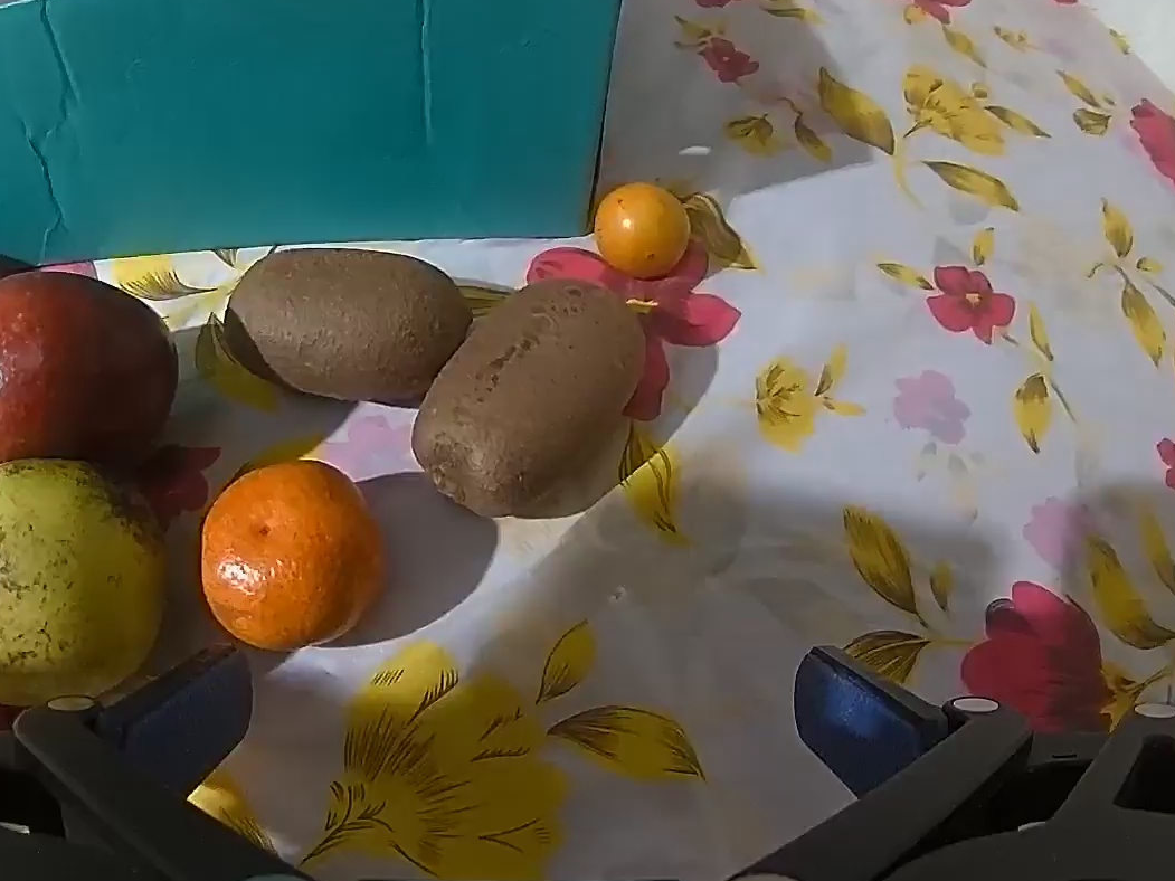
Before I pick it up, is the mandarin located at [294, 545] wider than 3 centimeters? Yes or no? Yes
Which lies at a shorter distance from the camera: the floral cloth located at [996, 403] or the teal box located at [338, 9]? The teal box
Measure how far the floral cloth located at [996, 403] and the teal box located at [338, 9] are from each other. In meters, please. Around 0.238 meters
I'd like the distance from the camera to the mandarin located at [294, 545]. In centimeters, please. Around 17.7 centimeters
